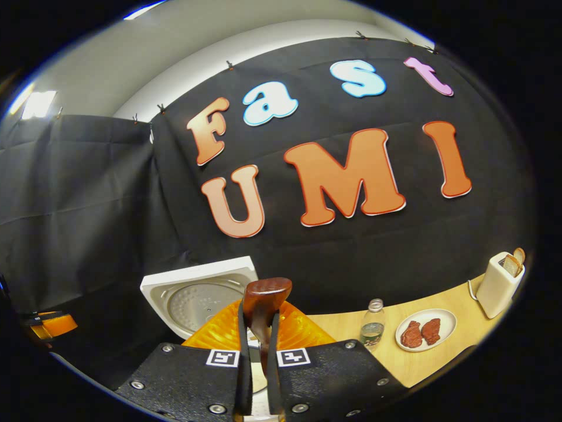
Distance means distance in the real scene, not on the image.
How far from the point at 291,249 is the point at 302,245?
47 millimetres

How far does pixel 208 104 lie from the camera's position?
28.16 inches

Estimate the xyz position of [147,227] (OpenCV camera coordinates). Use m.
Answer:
(-0.598, 0.084, 0.685)

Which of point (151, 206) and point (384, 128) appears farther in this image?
point (151, 206)

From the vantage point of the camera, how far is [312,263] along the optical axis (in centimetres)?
62.8

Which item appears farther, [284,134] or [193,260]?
[193,260]

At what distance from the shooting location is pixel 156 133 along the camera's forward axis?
84.9 centimetres

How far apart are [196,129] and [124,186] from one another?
0.47 meters

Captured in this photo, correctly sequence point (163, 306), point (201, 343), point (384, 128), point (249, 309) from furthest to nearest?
point (384, 128), point (163, 306), point (249, 309), point (201, 343)

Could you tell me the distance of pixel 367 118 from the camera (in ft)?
1.65

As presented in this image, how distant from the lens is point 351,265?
1.887 feet

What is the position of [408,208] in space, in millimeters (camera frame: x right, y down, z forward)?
(409, -12, 491)

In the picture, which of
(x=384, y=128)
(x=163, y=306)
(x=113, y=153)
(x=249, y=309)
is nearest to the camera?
(x=249, y=309)

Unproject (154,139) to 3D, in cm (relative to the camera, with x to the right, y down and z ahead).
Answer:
(-74.2, -50.5, 85.4)

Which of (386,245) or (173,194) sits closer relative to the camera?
(386,245)

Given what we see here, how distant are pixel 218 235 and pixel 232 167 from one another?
0.35m

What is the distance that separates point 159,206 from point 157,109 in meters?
0.76

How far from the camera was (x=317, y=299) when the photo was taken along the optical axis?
0.63m

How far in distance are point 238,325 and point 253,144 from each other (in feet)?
2.24

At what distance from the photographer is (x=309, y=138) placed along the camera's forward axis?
0.58 meters

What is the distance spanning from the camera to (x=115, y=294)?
0.43m

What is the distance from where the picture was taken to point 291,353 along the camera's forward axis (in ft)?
0.21

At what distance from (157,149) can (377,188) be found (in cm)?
109.9
